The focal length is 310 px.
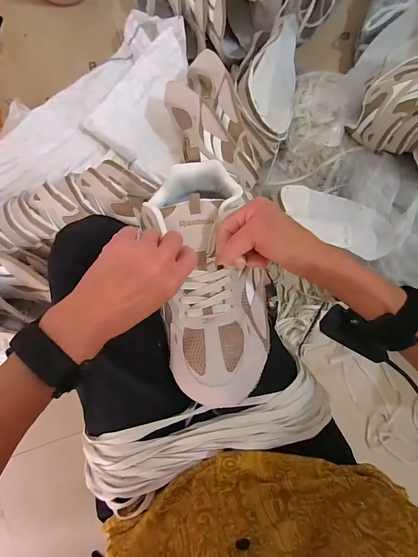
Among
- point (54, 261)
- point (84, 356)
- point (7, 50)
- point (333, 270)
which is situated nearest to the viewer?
point (84, 356)

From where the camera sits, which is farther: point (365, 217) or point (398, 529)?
point (365, 217)

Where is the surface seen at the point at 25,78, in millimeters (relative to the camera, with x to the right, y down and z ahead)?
(-465, -509, 783)

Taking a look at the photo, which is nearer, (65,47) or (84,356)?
(84,356)

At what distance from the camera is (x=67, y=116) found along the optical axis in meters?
0.666

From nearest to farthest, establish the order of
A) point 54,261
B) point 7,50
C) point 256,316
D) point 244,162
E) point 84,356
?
1. point 84,356
2. point 54,261
3. point 256,316
4. point 244,162
5. point 7,50

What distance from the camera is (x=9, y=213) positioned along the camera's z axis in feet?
1.654

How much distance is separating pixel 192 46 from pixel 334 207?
0.501 m

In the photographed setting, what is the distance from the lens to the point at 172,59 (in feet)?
2.130

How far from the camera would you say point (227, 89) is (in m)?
0.574

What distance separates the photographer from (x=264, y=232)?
273 mm

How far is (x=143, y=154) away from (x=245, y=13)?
1.462ft

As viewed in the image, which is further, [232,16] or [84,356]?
[232,16]

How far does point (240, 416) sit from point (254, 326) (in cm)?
10.1

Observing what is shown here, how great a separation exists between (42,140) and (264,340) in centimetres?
61.9

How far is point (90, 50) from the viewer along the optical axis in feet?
2.703

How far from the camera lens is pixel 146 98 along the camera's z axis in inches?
26.10

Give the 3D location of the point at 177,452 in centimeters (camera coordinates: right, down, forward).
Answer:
(-3.4, 19.2, 34.0)

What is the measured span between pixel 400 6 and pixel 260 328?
79.1 centimetres

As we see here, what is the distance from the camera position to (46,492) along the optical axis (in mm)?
738

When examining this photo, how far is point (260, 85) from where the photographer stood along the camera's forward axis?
2.186 feet

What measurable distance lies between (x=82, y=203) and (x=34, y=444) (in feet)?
2.006

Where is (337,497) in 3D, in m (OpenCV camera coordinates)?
(0.123, 0.209, 0.294)
